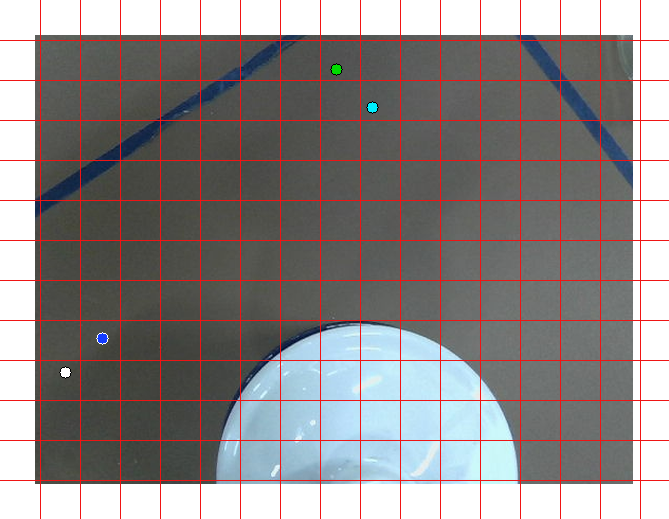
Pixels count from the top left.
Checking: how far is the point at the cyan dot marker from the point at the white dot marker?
Approximately 247 millimeters.

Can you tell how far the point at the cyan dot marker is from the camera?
Somewhere near 310 millimeters.

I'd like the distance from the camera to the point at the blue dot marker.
Depth: 296 millimeters.

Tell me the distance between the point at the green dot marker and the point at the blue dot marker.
About 220 millimeters, straight-line.

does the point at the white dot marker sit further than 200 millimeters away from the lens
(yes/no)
Yes

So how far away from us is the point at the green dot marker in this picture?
Looks like 311 millimeters.

